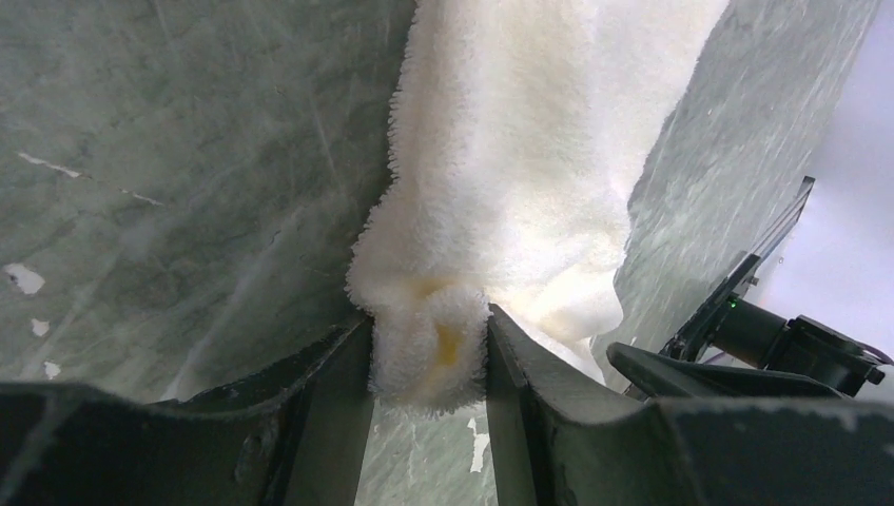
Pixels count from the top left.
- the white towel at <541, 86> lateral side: Right
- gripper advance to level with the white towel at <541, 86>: 0.039m
